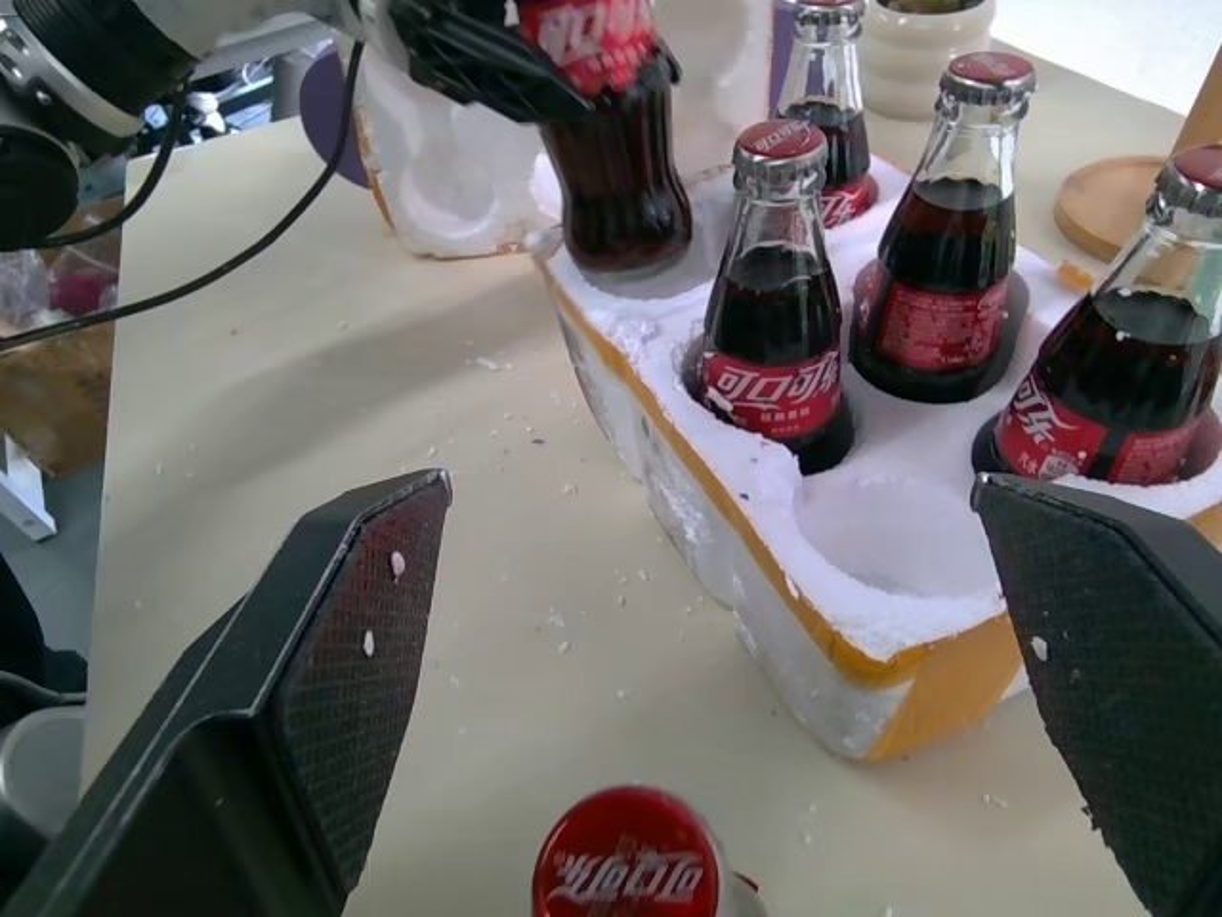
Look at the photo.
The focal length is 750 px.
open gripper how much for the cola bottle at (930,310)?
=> Roughly 4.2 cm.
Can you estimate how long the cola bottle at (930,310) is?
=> Roughly 11.8 cm.
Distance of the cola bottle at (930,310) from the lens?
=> Roughly 26.9 cm.
